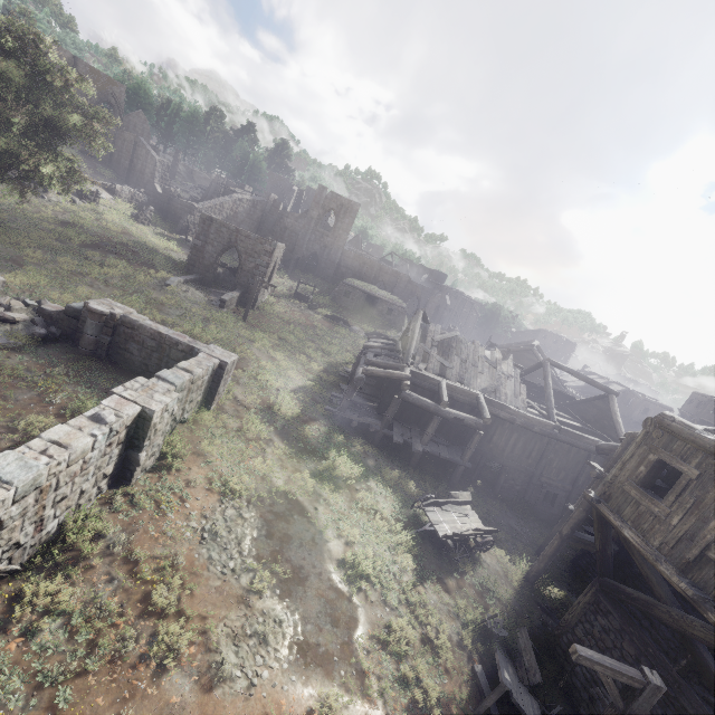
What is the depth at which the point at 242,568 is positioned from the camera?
9555 mm

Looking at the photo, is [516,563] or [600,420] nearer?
[516,563]

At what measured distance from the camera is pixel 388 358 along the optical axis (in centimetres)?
2262

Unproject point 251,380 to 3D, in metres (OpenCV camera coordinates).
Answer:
(-5.30, 1.15, 17.95)

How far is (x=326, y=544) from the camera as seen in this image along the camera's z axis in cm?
1166

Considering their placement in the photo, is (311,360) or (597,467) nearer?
(597,467)

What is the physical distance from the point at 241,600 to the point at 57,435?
5.69 metres

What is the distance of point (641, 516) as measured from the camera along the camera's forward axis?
912 cm

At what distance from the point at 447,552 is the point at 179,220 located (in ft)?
138

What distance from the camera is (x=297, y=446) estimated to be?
15523 mm

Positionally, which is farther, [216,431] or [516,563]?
[516,563]

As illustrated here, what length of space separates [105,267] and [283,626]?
71.6 feet

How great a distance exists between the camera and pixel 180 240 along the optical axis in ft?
124

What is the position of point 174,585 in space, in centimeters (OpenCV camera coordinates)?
(-422, 528, 826)

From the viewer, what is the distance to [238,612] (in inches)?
335

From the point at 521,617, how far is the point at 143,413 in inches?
564

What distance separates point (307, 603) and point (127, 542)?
4.82 m

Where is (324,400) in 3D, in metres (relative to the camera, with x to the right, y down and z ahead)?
(-1.87, 2.44, 20.31)

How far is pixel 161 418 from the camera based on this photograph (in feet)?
33.0

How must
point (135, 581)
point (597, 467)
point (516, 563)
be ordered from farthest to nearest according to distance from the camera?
1. point (516, 563)
2. point (597, 467)
3. point (135, 581)

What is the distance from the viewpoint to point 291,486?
1316 cm

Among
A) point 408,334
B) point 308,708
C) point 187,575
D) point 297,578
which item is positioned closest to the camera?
point 308,708

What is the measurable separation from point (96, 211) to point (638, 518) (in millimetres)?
37619
